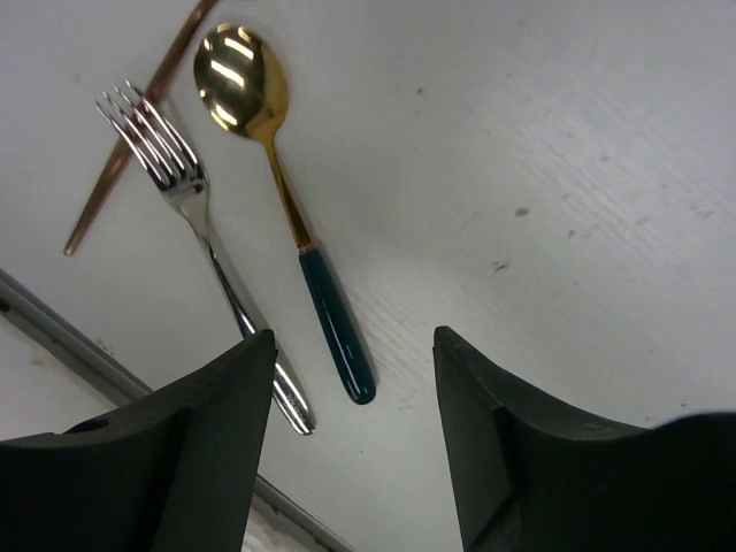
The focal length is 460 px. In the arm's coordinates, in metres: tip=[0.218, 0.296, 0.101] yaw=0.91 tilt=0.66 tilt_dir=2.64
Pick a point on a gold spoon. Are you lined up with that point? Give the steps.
Gold spoon: at (238, 74)
Going straight down, the gripper lands at: (379, 283)
Offset right in the picture ~ -0.057 m
Offset up in the picture ~ 0.095 m
Picture right, in the arm's axes = (cos(yaw), sin(yaw)) = (cos(0.91), sin(0.91)) = (0.614, 0.790)
Picture up, in the arm's axes = (-sin(yaw), cos(yaw)) = (-0.790, 0.614)
Move = offset right * picture right + offset up * picture up = -0.057 * (0.614, 0.790) + 0.095 * (-0.790, 0.614) = (-0.110, 0.013) m
New position = tip + move = (0.218, 0.296) + (-0.110, 0.013) = (0.108, 0.309) m
Distance to move = sqrt((-0.110)**2 + 0.013**2) = 0.111 m
Lined up (within 0.02 m)? 0.111 >= 0.02, so no
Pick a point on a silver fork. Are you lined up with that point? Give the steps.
Silver fork: at (165, 154)
Going straight down, the gripper lands at: (379, 283)
Offset right in the picture ~ -0.103 m
Offset up in the picture ~ 0.063 m
Picture right, in the arm's axes = (cos(yaw), sin(yaw)) = (cos(0.91), sin(0.91)) = (0.614, 0.790)
Picture up, in the arm's axes = (-sin(yaw), cos(yaw)) = (-0.790, 0.614)
Move = offset right * picture right + offset up * picture up = -0.103 * (0.614, 0.790) + 0.063 * (-0.790, 0.614) = (-0.113, -0.043) m
New position = tip + move = (0.218, 0.296) + (-0.113, -0.043) = (0.105, 0.253) m
Distance to move = sqrt((-0.113)**2 + (-0.043)**2) = 0.121 m
Lined up (within 0.02 m)? 0.121 >= 0.02, so no
